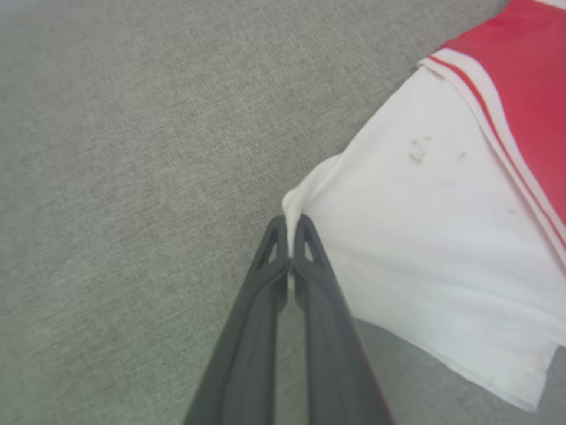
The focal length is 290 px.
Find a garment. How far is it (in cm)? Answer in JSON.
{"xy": [451, 275], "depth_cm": 12.0}
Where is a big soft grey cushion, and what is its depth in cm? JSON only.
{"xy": [134, 117], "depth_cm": 14.6}
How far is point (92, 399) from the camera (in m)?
0.112
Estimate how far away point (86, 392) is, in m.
0.113
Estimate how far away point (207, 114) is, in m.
0.146
